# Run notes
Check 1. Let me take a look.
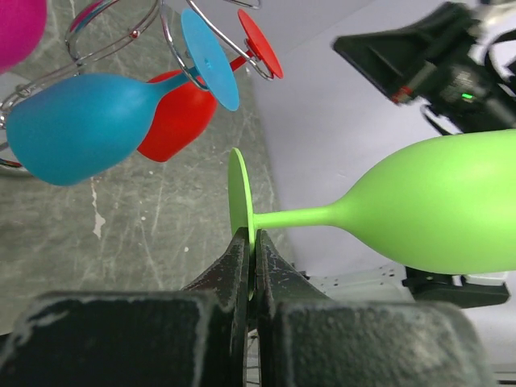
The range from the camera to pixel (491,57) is thirty-one centimetres.
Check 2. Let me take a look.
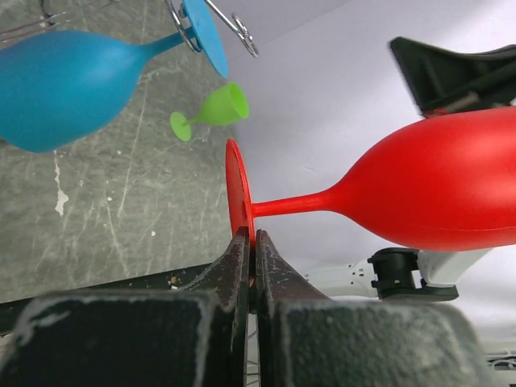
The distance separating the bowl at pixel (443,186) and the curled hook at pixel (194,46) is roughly seventeen centimetres.
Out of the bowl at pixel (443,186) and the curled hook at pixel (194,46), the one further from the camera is the curled hook.
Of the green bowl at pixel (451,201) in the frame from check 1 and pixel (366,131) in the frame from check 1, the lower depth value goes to the green bowl at pixel (451,201) in the frame from check 1.
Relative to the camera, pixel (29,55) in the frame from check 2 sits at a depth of twenty-one centimetres.
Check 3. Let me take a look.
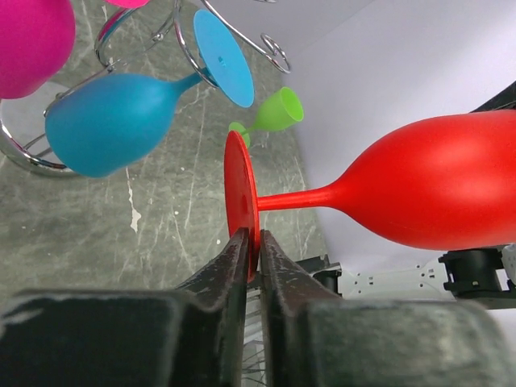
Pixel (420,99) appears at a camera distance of eighty-three centimetres.
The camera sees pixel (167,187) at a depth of fifty-seven centimetres.
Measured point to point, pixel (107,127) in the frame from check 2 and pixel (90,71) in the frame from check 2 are thirty-seven centimetres apart.
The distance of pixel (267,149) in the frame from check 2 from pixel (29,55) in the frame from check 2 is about eighty-three centimetres.
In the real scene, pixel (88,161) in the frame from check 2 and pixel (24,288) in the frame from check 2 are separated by twenty-one centimetres, point to point.
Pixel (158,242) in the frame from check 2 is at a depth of fifty-nine centimetres.
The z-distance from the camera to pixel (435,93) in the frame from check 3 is eighty centimetres.
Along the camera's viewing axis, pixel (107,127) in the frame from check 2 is fifty-five centimetres out.
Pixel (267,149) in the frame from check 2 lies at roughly one hundred two centimetres from the camera.
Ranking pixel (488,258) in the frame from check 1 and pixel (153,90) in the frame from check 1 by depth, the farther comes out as pixel (153,90) in the frame from check 1.
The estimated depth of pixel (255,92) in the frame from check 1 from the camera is one hundred twelve centimetres.
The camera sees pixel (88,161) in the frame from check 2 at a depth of fifty centimetres.
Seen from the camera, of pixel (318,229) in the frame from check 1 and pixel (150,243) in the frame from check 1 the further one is pixel (318,229) in the frame from check 1.
